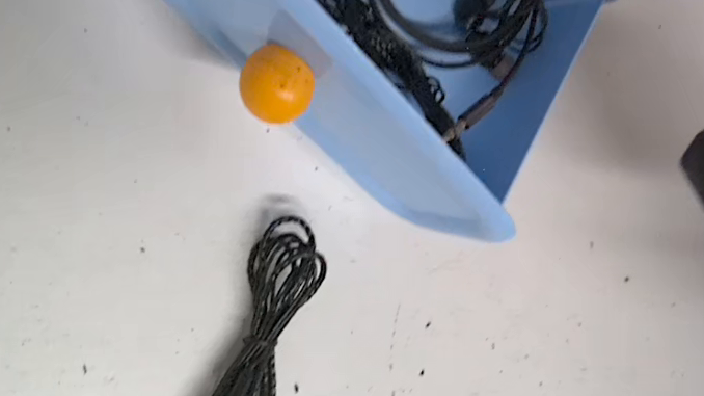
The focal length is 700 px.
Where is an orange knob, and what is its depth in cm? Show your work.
Location: (278, 81)
Opposite edges: (244, 65), (308, 105)
Size in pixels = √((308 - 244)² + (105 - 65)²) = 75 px
True size ≈ 2.3 cm
Distance from the camera = focal length · true size / size in pixels = 700 · 2.3 / 75 = 21.5 cm
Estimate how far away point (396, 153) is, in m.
0.231
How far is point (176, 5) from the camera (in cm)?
23.7
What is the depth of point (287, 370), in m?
0.274
